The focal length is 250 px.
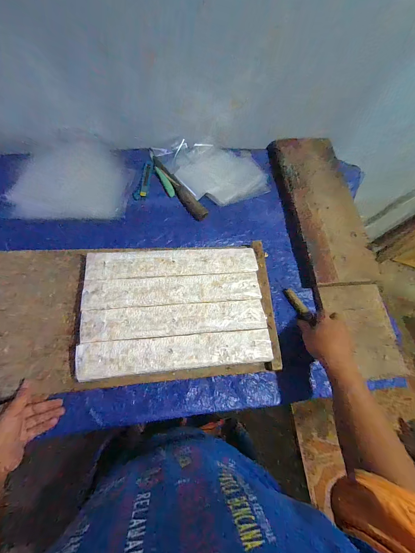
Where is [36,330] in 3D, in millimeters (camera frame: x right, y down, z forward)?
(-338, 106, 491)

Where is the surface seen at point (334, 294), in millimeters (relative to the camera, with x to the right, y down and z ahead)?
(307, 43, 600)

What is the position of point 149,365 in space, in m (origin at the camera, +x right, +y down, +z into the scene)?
(-0.107, 0.163, 0.457)

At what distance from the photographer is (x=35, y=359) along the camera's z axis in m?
0.468

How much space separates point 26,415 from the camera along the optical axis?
43.7 centimetres

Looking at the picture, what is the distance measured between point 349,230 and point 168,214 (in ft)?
1.574

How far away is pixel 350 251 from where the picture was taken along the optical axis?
24.79 inches

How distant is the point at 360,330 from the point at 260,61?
0.670 m

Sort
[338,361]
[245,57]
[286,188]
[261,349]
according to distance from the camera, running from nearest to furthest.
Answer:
[338,361] → [261,349] → [245,57] → [286,188]

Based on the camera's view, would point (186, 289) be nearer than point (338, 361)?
No

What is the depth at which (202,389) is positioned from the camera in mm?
510

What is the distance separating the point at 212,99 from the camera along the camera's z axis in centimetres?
63.5

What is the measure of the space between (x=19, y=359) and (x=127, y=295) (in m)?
0.225

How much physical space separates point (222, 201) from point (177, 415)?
52.3 cm

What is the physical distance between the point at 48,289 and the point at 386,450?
65.1 cm

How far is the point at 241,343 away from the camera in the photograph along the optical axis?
0.499m

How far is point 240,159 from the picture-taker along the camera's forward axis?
2.498ft

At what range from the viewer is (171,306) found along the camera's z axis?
0.511m

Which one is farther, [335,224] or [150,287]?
[335,224]

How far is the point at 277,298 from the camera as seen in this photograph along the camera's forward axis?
61.0 centimetres

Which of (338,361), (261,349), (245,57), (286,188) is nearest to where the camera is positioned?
(338,361)

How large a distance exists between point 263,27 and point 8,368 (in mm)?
845

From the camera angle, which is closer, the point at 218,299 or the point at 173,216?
the point at 218,299
